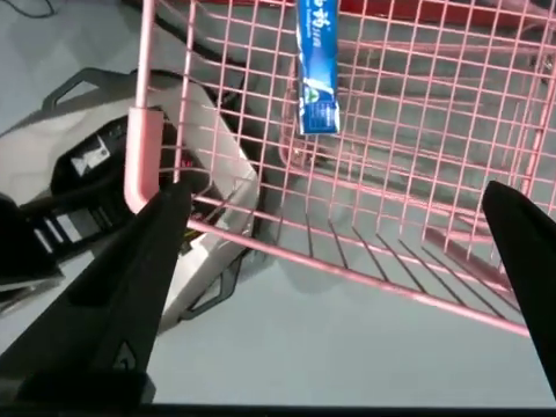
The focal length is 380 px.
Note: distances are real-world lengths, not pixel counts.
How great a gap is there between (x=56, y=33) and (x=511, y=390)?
153.6 cm

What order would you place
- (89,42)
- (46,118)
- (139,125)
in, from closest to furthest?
(139,125) < (46,118) < (89,42)

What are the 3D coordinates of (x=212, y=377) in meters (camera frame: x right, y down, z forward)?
(-0.181, 0.478, 1.080)

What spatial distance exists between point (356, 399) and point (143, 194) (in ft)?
3.104

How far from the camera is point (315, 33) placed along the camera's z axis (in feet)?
1.066

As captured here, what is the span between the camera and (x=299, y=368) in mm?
1017

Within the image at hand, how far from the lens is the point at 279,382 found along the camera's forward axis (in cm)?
103.9

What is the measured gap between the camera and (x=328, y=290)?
95.7 centimetres

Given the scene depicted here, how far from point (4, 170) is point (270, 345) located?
74.2cm

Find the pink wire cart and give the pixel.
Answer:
[401, 261]

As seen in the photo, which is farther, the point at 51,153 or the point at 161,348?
the point at 161,348

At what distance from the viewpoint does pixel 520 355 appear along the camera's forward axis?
89.2 centimetres

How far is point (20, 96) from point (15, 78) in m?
0.052

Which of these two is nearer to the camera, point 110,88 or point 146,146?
point 146,146

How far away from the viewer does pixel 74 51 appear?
1.072 meters

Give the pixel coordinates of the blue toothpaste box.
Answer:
(316, 64)

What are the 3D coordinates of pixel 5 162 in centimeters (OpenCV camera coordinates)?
(-57.2, -9.7, 83.5)

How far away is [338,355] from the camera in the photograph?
984mm

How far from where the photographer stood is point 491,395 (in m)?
0.927
